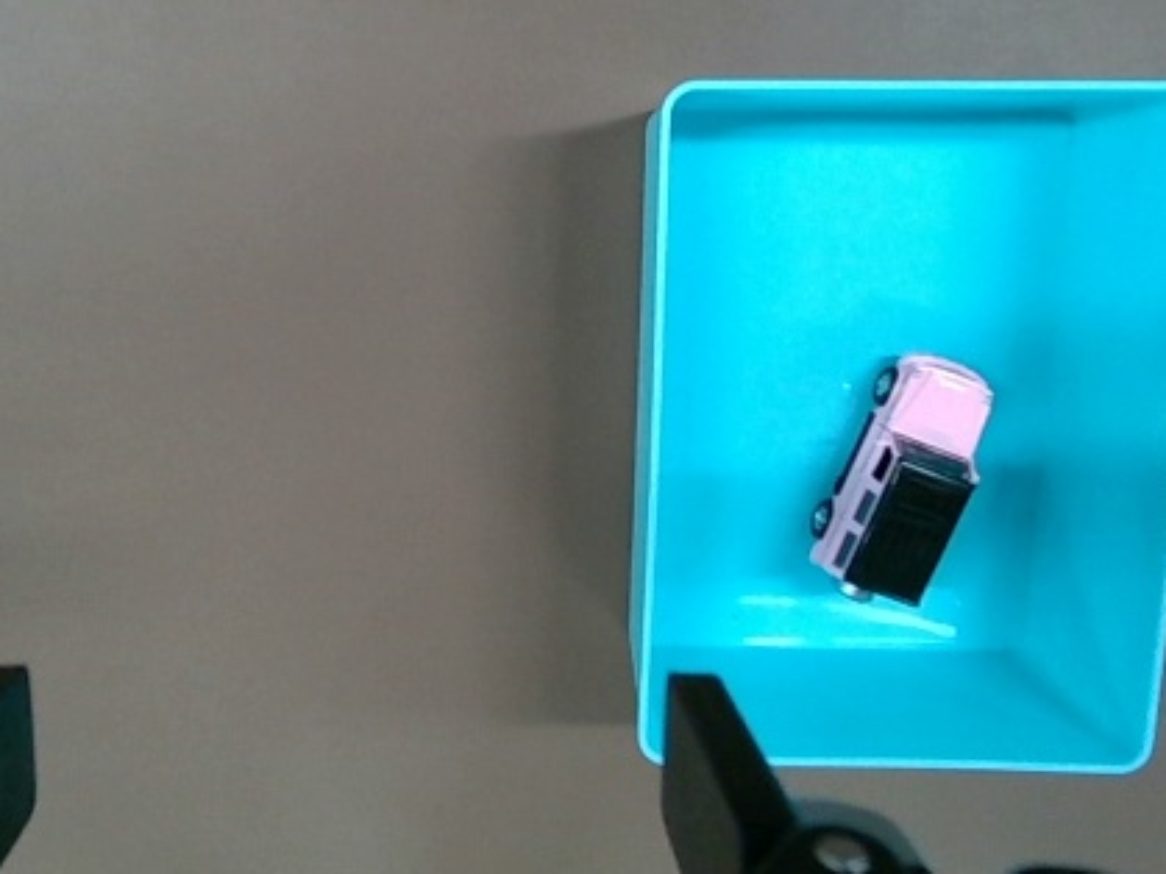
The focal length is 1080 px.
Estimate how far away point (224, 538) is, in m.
0.604
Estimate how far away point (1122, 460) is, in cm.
50.8
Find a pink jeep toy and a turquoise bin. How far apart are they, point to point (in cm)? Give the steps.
Pink jeep toy: pixel (883, 524), depth: about 53.2 cm
Turquoise bin: pixel (1014, 229), depth: about 55.3 cm
Gap in the image plane: about 16.7 cm
Depth gap = 55.3 - 53.2 = 2.1 cm
Distance = sqrt(gap in the image plane^2 + depth gap^2) = sqrt(16.7^2 + 2.1^2) = 16.8 cm
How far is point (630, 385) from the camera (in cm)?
58.0
